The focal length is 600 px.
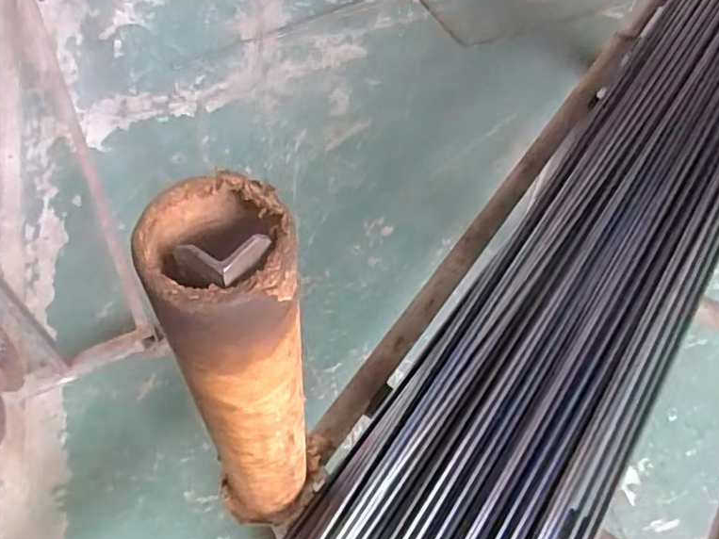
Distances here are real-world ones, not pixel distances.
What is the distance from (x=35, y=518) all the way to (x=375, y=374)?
0.889 metres

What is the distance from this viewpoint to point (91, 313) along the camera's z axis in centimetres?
146.7

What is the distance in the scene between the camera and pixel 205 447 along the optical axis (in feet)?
4.241

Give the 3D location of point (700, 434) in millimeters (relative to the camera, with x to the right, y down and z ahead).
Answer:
(741, 359, 1377)

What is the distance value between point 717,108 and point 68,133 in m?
1.704

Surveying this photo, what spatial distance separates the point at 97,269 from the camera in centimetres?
143.2

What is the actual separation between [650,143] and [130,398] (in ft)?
3.831

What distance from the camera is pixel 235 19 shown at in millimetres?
2198

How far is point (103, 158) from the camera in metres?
1.912

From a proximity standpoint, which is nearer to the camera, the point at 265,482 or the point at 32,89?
the point at 265,482

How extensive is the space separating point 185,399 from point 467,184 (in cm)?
96.9

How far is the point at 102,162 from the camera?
75.68 inches

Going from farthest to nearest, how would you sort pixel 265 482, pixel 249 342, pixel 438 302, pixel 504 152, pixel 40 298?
pixel 504 152 → pixel 40 298 → pixel 438 302 → pixel 265 482 → pixel 249 342

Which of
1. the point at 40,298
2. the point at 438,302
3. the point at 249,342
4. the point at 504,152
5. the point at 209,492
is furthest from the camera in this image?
the point at 504,152

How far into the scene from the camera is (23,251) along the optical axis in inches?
60.32

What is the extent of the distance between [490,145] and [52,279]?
128.6 cm

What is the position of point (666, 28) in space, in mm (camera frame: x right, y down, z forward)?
(606, -479, 1213)

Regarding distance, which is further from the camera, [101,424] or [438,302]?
[101,424]

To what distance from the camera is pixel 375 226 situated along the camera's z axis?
5.400 feet

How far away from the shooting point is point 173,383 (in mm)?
1348

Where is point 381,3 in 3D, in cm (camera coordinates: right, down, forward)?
(8.0, -102.5, 227.8)

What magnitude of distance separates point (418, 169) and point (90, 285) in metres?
0.957

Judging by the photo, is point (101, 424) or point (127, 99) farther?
point (127, 99)
